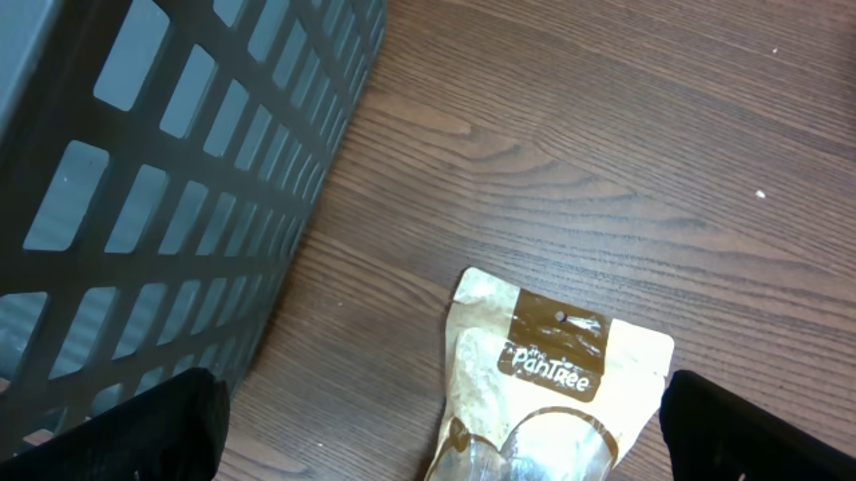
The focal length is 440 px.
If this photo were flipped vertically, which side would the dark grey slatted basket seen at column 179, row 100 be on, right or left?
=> left
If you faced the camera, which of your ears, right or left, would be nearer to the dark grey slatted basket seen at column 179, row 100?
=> right
